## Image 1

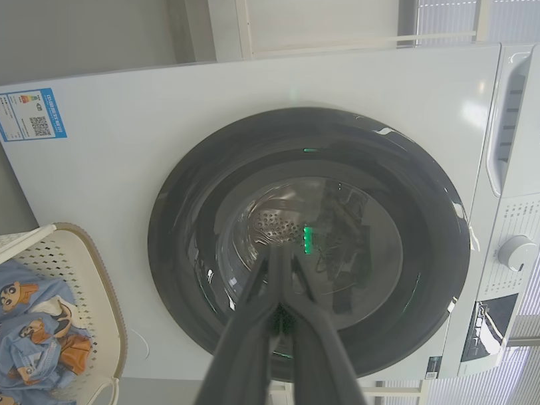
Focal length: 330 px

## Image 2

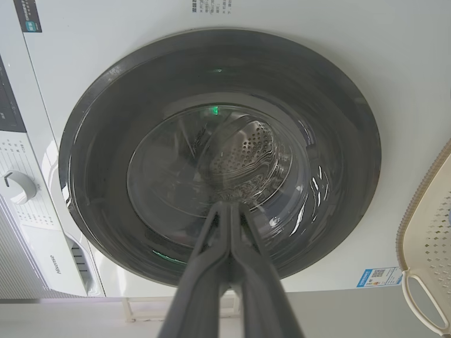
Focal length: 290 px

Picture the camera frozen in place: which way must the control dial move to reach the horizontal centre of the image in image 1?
Left
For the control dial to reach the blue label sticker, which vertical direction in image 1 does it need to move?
Up
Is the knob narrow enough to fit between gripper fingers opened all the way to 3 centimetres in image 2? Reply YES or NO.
NO
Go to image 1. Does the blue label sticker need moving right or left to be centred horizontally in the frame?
Right
